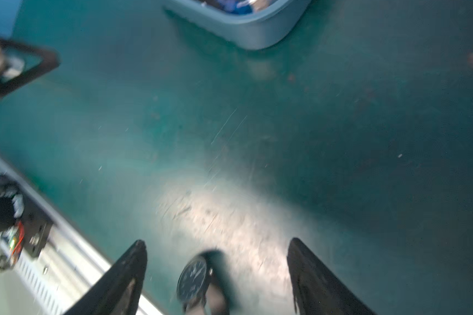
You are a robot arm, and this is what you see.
Question: In the wrist view, how should the gripper be shifted to sit in line with the blue-grey storage box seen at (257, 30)?
Options: left by 35 mm / up by 104 mm | right by 35 mm / down by 104 mm | left by 35 mm / down by 104 mm | right by 35 mm / up by 104 mm
Answer: right by 35 mm / up by 104 mm

Question: Report fingertip-to-black watch range.
Options: 104 mm | 51 mm | 212 mm | 432 mm
Answer: 104 mm

Question: What forward advance puts the fingertips level with the blue-grey storage box?
Options: 133 mm | 78 mm | 46 mm | 27 mm
Answer: 133 mm

